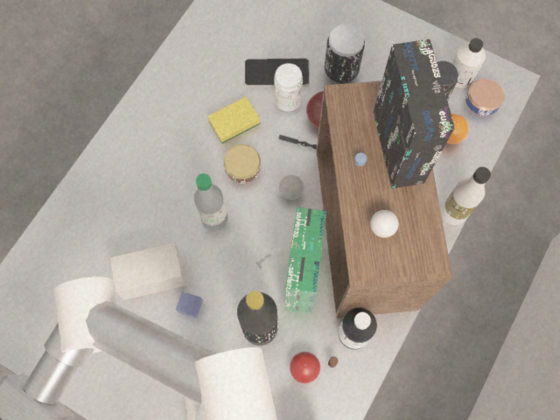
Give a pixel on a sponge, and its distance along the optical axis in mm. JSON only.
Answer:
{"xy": [234, 119], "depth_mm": 1569}

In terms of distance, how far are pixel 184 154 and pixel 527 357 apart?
1107mm

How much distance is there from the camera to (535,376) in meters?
1.728

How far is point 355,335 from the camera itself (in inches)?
51.62

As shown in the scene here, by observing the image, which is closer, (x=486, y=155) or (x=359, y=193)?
(x=359, y=193)

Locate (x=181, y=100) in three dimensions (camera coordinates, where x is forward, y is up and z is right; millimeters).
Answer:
(1619, 263, -236)

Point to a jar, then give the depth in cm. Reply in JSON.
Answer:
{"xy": [288, 87], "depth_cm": 149.9}

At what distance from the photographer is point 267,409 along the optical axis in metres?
0.860

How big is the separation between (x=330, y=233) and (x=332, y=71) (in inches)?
15.35

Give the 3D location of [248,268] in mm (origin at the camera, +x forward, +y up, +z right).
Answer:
(1484, -128, -70)

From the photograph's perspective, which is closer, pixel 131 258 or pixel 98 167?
pixel 131 258

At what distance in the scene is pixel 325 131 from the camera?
1455 millimetres

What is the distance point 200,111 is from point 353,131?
49.2 centimetres

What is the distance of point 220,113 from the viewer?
1.575m

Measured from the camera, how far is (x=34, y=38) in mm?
2626

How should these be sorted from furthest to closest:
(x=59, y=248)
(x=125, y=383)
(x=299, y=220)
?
(x=59, y=248)
(x=125, y=383)
(x=299, y=220)

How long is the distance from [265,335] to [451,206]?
1.594ft

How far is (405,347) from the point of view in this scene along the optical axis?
7.338 ft

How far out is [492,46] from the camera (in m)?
2.610
